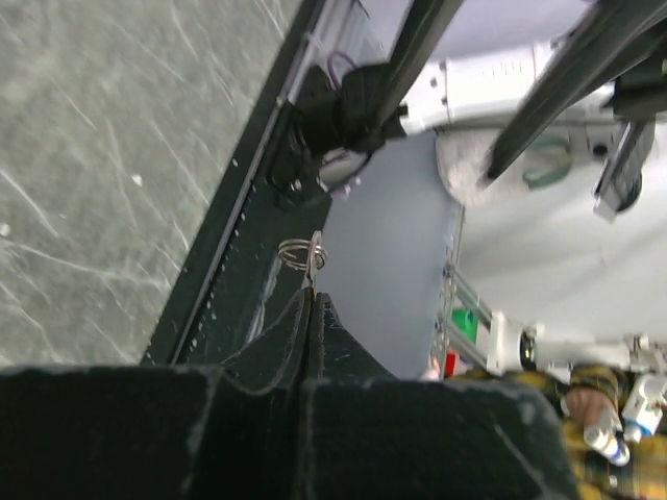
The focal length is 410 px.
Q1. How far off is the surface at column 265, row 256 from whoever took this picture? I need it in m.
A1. 0.466 metres

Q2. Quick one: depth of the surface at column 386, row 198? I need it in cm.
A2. 69.7 centimetres

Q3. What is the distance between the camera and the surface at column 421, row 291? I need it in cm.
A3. 77.9 centimetres

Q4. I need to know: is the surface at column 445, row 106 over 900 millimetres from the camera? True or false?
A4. false

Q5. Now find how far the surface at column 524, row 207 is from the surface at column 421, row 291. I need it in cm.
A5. 64.9 centimetres

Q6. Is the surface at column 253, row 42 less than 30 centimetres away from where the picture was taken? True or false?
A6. false

